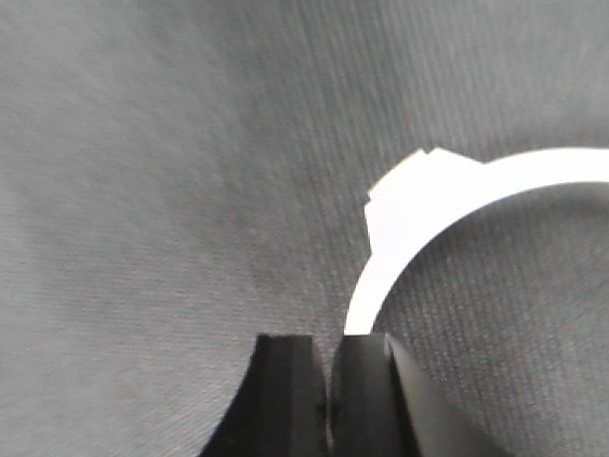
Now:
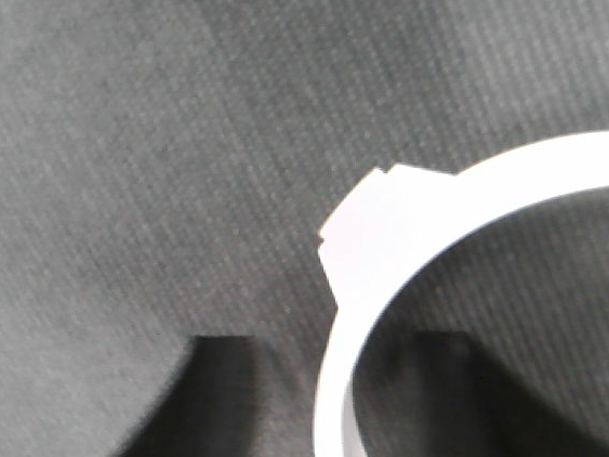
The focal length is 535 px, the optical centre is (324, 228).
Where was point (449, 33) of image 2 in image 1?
[477, 56]
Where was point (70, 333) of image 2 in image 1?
[126, 257]
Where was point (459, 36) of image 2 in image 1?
[483, 60]
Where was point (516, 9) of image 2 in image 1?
[527, 47]
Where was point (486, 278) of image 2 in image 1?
[478, 249]
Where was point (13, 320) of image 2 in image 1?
[76, 240]
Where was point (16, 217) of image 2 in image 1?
[102, 151]
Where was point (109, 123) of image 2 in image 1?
[201, 86]
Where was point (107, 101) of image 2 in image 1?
[203, 68]
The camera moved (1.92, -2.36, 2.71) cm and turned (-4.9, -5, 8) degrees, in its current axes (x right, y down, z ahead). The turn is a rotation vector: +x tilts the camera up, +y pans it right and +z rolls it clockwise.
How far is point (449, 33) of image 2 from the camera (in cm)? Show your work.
Match in image 1: (477, 56)
Lens distortion: small
Corrected for the turn = (477, 56) rotated by (4.9, 5, -8) degrees = (504, -26)
Disparity in y = -26 - 33 = -59 px
Pixels from centre = -26 - 228 = -254 px
Depth = (focal length * move down - pixels from centre * move ahead) / disparity = (535 * (-2.36) - (-254) * 2.71) / (-59) = (-1262.6 - (-688.34)) / (-59) = -574.26 / (-59) = 9.7 cm
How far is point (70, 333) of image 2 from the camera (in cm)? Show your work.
Match in image 1: (126, 257)
Lens distortion: small
Corrected for the turn = (126, 257) rotated by (4.9, 5, -8) degrees = (181, 234)
Disparity in x = 181 - 70 = 111 px
Pixels from centre = 181 - 324 = -143 px
Depth = (focal length * move right - pixels from centre * move ahead) / disparity = (535 * 1.92 - (-143) * 2.71) / 111 = (1027.2 - (-387.53)) / 111 = 1414.73 / 111 = 12.7 cm
